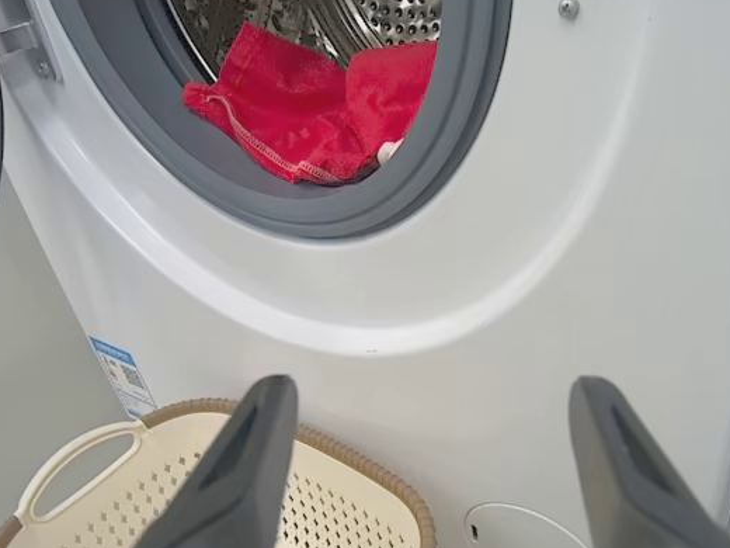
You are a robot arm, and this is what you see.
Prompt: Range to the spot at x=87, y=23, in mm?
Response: 460 mm

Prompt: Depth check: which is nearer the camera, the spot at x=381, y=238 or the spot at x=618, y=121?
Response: The spot at x=618, y=121

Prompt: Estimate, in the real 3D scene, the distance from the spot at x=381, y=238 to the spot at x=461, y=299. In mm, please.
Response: 62 mm

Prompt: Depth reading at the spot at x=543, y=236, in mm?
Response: 327 mm

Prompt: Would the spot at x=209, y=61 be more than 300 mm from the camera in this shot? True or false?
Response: True

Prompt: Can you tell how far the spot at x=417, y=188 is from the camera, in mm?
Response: 369 mm

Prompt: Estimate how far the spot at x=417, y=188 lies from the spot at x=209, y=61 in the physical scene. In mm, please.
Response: 239 mm

